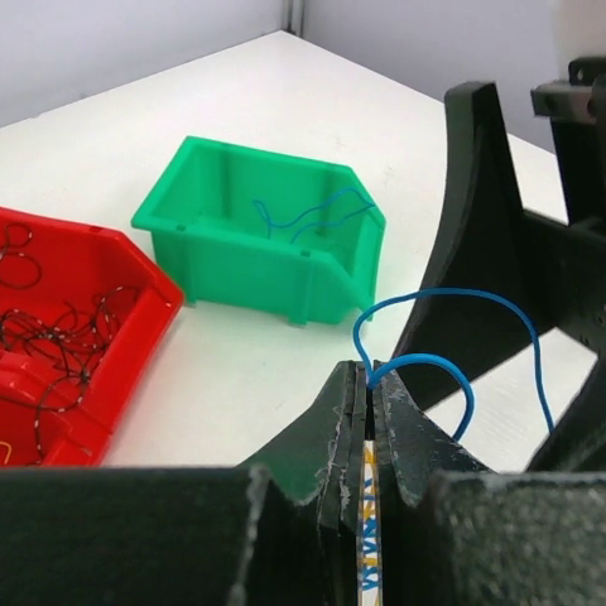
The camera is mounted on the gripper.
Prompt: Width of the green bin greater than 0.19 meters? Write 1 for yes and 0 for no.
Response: 0

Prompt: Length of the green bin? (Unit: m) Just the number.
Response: 0.188

